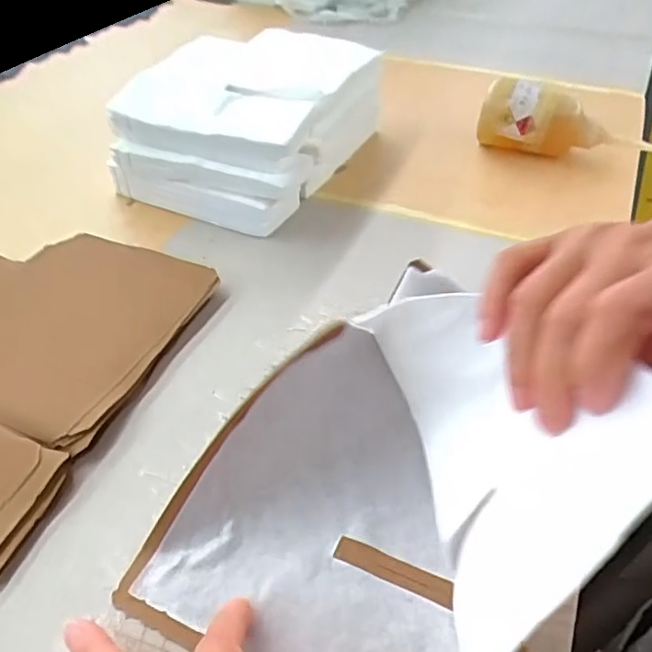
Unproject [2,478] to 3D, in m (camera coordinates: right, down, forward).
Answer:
(-0.181, 0.086, 0.328)

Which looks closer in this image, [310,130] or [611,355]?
[611,355]

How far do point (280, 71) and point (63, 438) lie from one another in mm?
429

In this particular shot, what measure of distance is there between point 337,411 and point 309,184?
0.870 ft

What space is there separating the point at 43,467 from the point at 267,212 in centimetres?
25.9

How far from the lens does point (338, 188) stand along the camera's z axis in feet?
1.860

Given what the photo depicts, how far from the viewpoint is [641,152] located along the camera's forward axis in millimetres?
574

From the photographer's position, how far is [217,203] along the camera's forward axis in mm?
506

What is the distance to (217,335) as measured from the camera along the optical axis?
0.432 m

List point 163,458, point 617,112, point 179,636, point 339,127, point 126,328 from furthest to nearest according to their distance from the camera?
point 617,112
point 339,127
point 126,328
point 163,458
point 179,636

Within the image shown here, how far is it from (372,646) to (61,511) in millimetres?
186

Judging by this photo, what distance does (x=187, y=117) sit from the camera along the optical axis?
554 mm

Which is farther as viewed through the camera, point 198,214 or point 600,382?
point 198,214

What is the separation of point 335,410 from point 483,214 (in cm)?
29.0

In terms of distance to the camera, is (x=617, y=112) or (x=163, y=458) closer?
(x=163, y=458)

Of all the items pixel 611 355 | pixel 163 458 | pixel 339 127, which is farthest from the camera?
pixel 339 127

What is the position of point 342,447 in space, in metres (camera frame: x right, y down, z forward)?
(0.010, 0.069, 0.334)

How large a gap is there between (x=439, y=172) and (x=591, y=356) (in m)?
0.374

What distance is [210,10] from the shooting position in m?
0.953

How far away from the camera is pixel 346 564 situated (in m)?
0.303

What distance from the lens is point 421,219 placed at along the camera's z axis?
524mm

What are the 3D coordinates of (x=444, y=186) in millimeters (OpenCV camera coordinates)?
(110, -130, 548)

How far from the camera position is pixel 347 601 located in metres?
0.290
